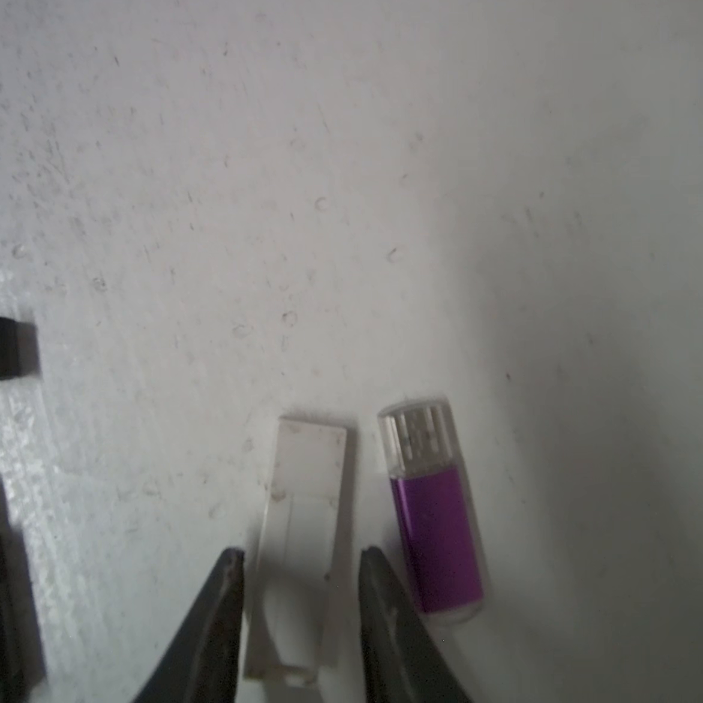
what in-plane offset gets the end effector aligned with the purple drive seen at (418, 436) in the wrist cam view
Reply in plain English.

Slide 2.9 centimeters to the right and 2.1 centimeters up.

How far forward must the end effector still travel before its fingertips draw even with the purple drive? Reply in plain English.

The purple drive: 2.0 centimeters.

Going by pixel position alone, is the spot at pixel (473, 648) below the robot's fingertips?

Yes.

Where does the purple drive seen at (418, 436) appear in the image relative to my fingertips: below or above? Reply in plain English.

The purple drive seen at (418, 436) appears above the fingertips in the image.

